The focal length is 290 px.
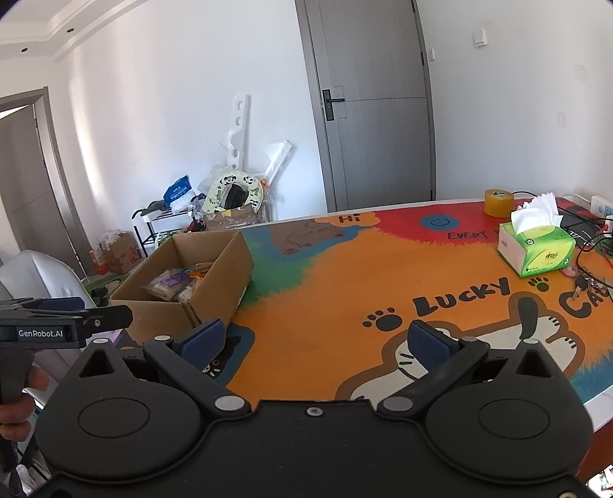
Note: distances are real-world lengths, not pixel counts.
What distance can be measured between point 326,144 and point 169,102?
126.3cm

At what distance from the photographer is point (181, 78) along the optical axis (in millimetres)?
1680

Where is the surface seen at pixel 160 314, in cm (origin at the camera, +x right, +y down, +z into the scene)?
(-19.3, 7.7, 31.5)

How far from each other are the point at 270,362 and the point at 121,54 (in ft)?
8.61

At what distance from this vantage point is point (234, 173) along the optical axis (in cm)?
169.3

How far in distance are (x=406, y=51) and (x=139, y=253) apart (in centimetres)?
282.3

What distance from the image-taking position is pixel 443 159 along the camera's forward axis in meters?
1.78

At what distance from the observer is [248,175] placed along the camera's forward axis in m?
1.72

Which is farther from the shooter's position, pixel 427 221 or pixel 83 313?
pixel 427 221

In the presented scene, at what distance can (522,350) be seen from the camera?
0.229ft

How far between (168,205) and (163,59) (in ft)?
3.92

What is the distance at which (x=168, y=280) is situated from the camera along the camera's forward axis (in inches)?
16.52

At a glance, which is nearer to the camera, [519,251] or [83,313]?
[83,313]

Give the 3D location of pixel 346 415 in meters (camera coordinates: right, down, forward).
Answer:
(0.007, 0.034, 0.054)

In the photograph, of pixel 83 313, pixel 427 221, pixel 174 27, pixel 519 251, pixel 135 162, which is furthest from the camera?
pixel 135 162

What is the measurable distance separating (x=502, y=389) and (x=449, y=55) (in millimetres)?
1839

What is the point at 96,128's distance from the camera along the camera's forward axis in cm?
181.6

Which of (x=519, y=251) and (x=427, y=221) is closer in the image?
(x=519, y=251)

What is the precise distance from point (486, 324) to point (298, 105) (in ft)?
6.20

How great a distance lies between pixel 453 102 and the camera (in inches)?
55.82

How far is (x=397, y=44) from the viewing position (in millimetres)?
1562

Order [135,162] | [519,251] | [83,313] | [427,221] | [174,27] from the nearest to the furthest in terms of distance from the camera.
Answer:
[83,313], [519,251], [427,221], [174,27], [135,162]

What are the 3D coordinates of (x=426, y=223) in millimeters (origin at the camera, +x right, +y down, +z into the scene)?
(253, -67, 614)
